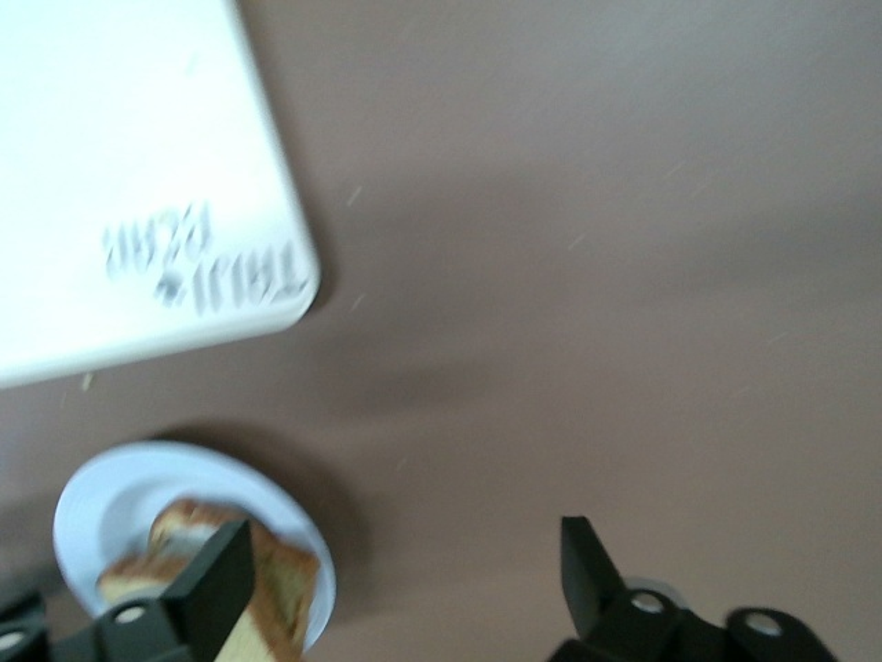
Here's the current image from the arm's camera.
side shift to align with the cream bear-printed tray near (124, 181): 19 centimetres left
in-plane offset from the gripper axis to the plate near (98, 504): 24 centimetres left; 9 centimetres down
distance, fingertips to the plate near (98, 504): 33 centimetres
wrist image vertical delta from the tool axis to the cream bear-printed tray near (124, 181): 13 centimetres up
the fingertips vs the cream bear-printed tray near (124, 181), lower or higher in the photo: lower
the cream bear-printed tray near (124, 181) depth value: 33 centimetres
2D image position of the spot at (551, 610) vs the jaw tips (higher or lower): lower
